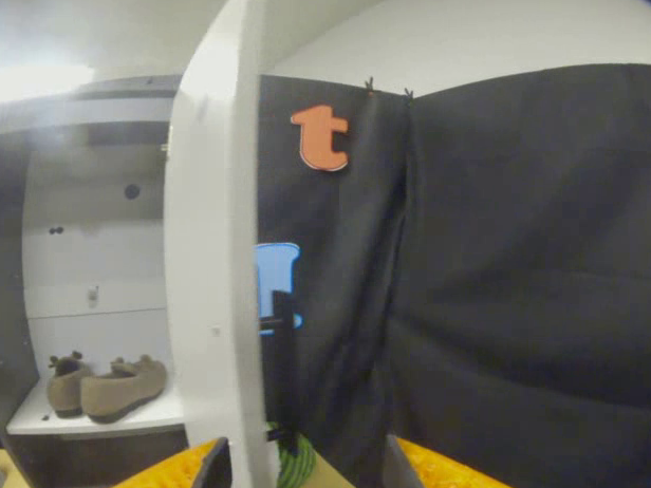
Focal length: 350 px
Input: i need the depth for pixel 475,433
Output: 0.771m
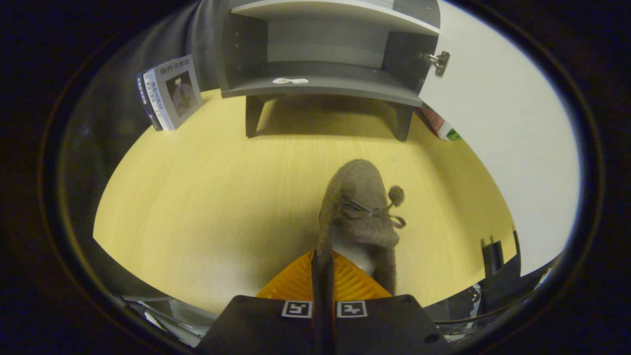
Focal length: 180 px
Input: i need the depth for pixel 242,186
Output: 0.255m
